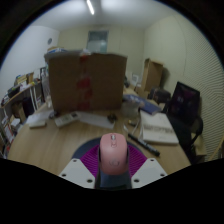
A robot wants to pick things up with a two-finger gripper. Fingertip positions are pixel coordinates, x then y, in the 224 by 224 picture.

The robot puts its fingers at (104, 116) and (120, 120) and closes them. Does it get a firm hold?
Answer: Yes

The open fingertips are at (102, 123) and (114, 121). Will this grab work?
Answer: No

